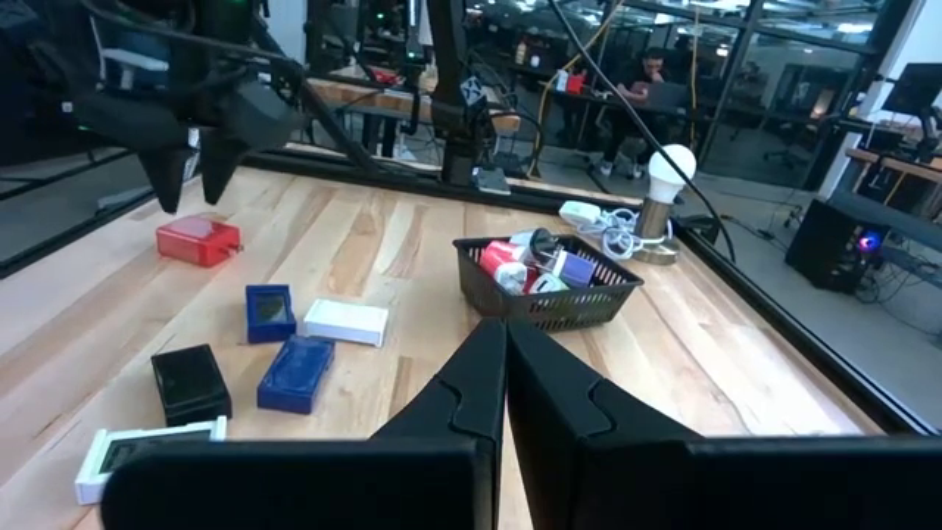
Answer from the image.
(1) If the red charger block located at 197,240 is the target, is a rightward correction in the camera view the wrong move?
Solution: yes
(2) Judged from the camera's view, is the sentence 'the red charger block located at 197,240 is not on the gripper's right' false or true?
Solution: true
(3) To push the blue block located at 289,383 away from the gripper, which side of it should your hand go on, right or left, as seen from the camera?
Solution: right
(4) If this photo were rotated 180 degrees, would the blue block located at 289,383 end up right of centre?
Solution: yes
